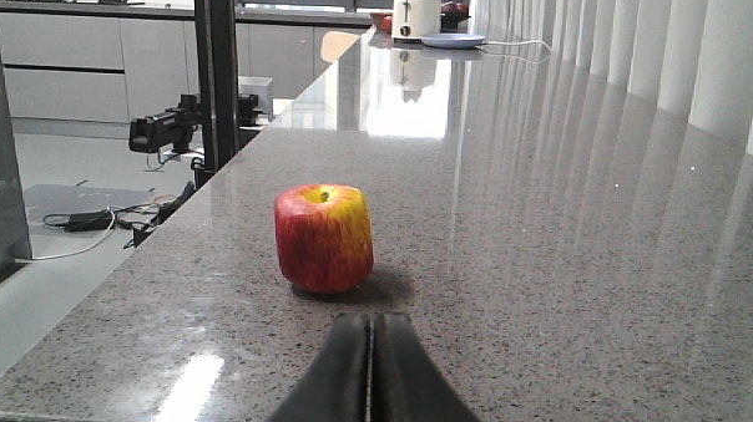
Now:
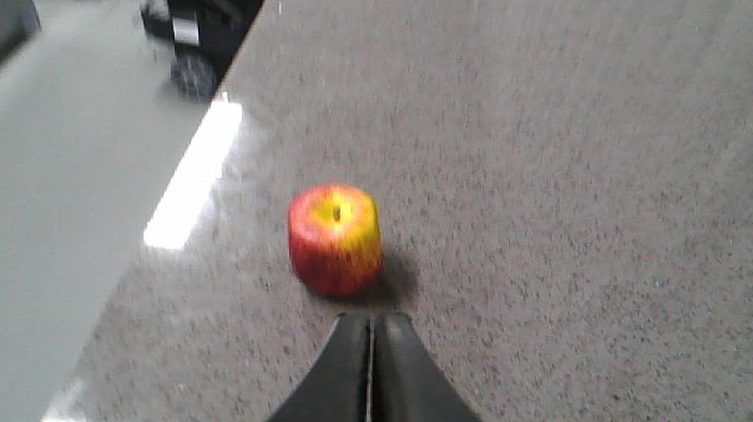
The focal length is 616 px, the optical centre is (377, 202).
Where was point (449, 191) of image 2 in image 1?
[438, 232]
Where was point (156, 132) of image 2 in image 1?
hidden
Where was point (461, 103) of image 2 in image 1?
[443, 184]
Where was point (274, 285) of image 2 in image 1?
[260, 292]
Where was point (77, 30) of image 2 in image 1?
[68, 258]
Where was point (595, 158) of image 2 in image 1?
[578, 211]
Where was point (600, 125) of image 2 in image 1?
[578, 193]
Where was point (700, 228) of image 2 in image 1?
[695, 250]
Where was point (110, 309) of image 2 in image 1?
[78, 311]
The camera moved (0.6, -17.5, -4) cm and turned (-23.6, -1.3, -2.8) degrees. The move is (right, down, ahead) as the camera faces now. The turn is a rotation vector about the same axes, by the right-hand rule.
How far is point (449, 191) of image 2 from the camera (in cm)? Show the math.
Match in image 1: (438, 232)
Lens distortion: small
Corrected for the turn = (438, 232) rotated by (23.6, 1.3, 2.8) degrees = (462, -29)
Shift in y = -29 − 191 = -220 px
Pixels from centre = -29 − 202 = -231 px
Depth = (focal length × move down − pixels from centre × move ahead) / shift = (616 × (-17.5) − (-231) × (-4)) / (-220) = (-10780 − 924) / (-220) = -11704 / (-220) = 53.2 cm
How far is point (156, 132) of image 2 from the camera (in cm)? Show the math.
Match in image 1: hidden, so can't triangulate
Depth ≈ 194.7 cm
